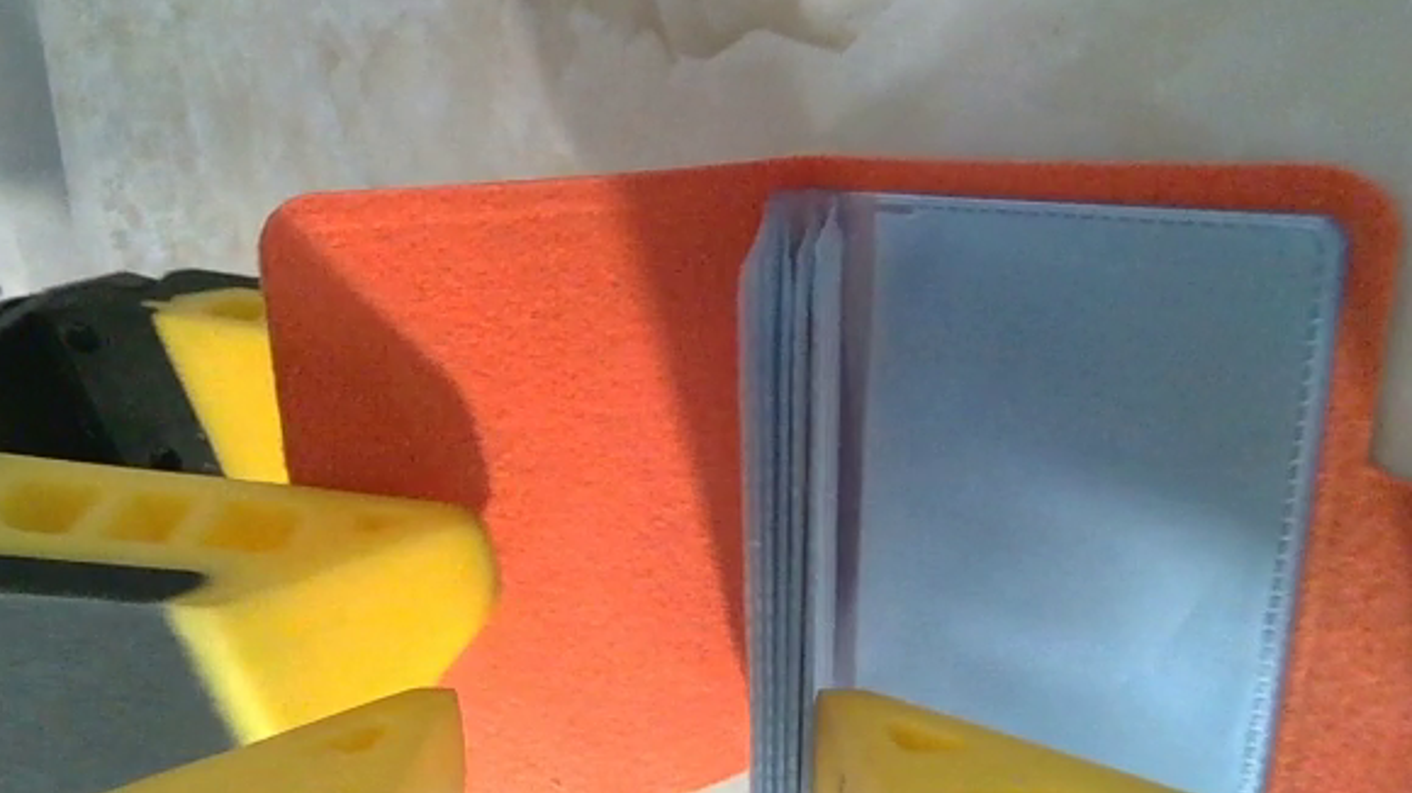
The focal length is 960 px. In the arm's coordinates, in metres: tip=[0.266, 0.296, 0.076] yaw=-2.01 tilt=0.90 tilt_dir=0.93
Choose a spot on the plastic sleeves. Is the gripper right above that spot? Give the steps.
Plastic sleeves: pixel (1074, 514)
Going straight down, the gripper lands at: (947, 570)
Gap right in the picture ≈ 0.014 m
Gap up in the picture ≈ 0.012 m
Picture right, in the arm's axes = (cos(yaw), sin(yaw)) = (cos(-2.01), sin(-2.01)) = (-0.425, -0.905)
Picture up, in the arm's axes = (-sin(yaw), cos(yaw)) = (0.905, -0.425)
Move = gap right · picture right + gap up · picture up = 0.014 · (-0.425, -0.905) + 0.012 · (0.905, -0.425) = (0.005, -0.018) m
Goal = tip + move = (0.266, 0.296) + (0.005, -0.018) = (0.271, 0.278) m
Distance to move = √(0.005² + (-0.018)²) = 0.019 m
Lined up (within 0.02 m)? 0.019 < 0.02, so yes
